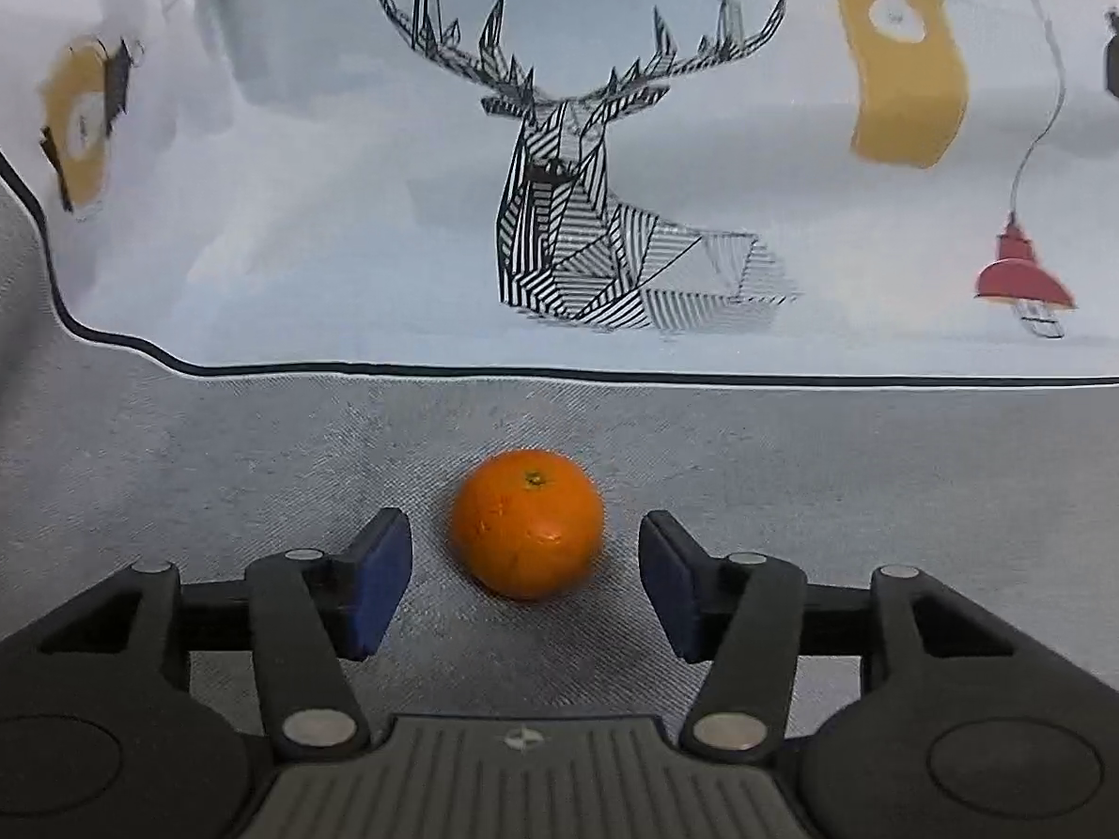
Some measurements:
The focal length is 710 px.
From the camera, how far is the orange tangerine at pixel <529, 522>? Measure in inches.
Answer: 6.5 inches
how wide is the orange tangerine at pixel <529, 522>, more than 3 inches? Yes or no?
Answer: no
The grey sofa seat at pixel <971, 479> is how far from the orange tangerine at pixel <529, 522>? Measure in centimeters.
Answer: 16.7 centimeters
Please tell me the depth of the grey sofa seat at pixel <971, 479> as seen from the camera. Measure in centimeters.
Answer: 21.6 centimeters
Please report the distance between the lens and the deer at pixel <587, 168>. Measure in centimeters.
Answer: 27.1 centimeters
